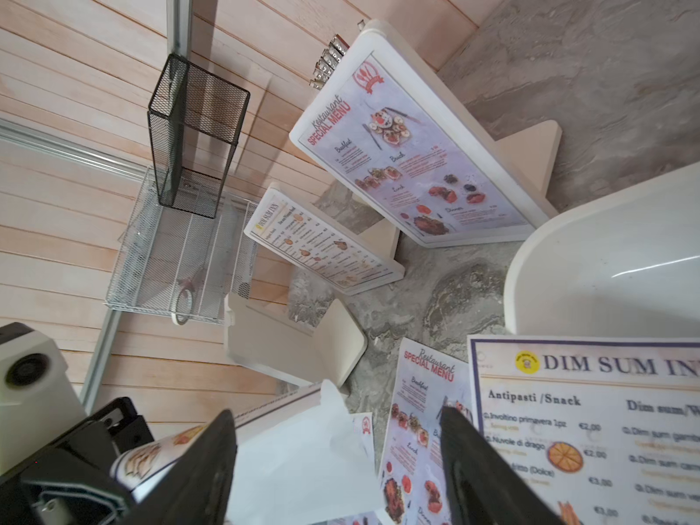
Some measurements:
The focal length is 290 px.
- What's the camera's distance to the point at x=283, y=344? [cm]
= 49.6
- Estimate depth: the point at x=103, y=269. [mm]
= 730
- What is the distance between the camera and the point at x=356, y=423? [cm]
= 46.5
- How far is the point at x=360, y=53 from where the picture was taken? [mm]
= 197
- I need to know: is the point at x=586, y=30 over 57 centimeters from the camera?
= No
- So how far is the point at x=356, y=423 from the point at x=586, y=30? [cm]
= 51.7
